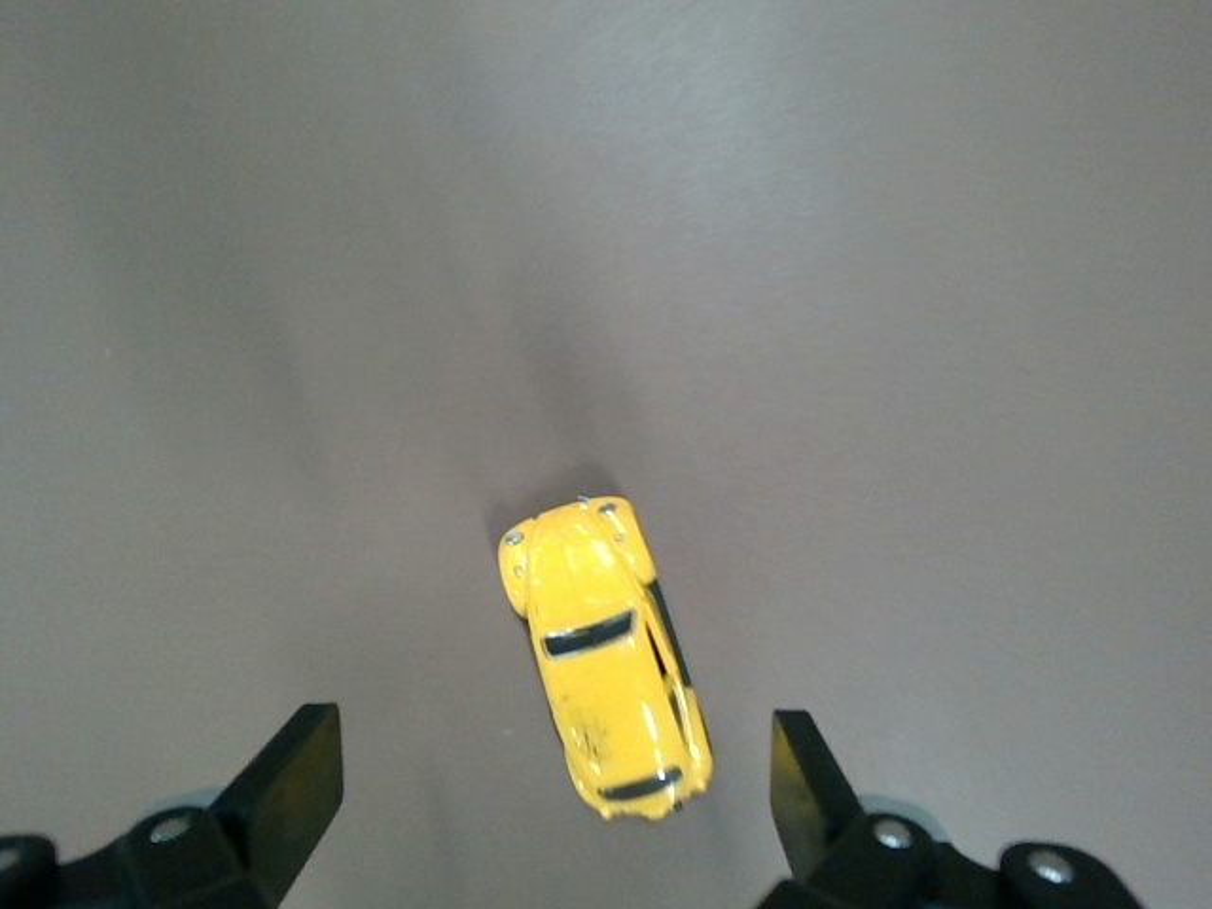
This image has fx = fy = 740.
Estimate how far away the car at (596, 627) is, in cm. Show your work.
True size ~ 9.9 cm
Opposite edges: (555, 509), (663, 816)
Apparent size = sqrt((663 - 555)**2 + (816 - 509)**2) = 325 px
Distance = focal length * true size / apparent size = 740 * 9.9 / 325 = 22.5 cm
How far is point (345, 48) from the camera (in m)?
0.25
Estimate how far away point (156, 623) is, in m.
0.26
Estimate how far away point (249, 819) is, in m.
0.11
